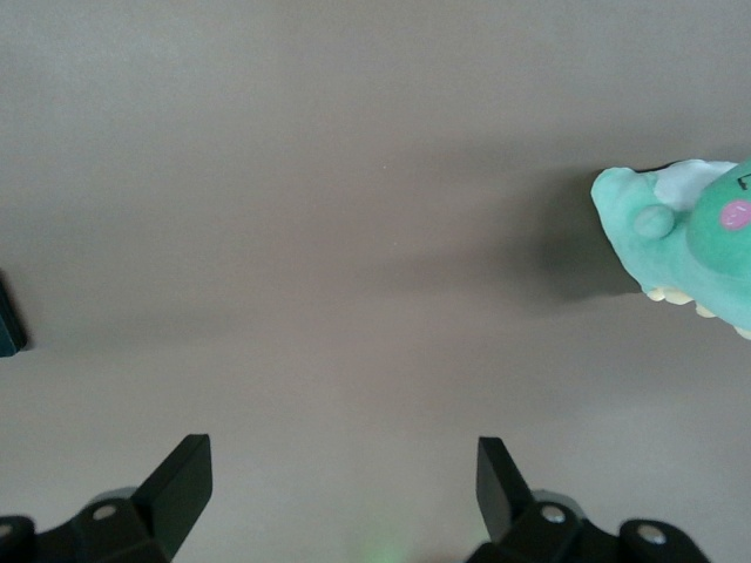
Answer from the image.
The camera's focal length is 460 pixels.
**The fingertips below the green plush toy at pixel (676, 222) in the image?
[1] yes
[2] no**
[1] yes

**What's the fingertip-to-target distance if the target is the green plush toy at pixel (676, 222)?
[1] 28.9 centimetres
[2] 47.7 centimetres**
[1] 28.9 centimetres

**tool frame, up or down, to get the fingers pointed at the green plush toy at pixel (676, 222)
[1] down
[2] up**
[2] up

